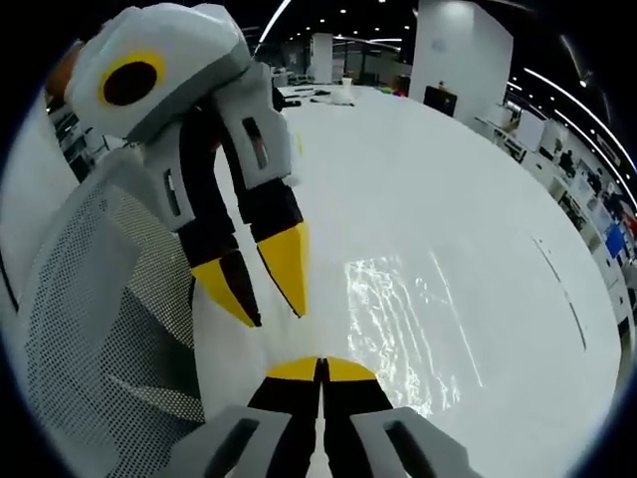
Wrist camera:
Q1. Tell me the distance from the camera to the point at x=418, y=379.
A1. 5.7in

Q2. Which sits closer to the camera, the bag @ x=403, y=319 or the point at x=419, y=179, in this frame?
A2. the bag @ x=403, y=319

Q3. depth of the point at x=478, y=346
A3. 6.1in

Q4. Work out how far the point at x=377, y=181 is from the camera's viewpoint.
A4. 12.3in

